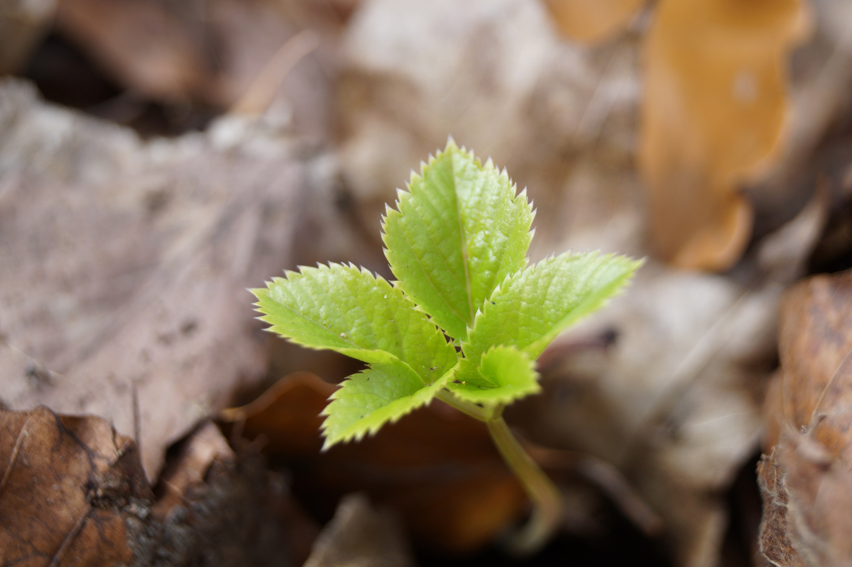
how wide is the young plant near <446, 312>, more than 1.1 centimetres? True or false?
True.
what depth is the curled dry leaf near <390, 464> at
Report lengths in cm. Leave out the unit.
6.3
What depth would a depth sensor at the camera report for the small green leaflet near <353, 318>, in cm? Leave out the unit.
4.4
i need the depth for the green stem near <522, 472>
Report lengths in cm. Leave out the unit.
5.3
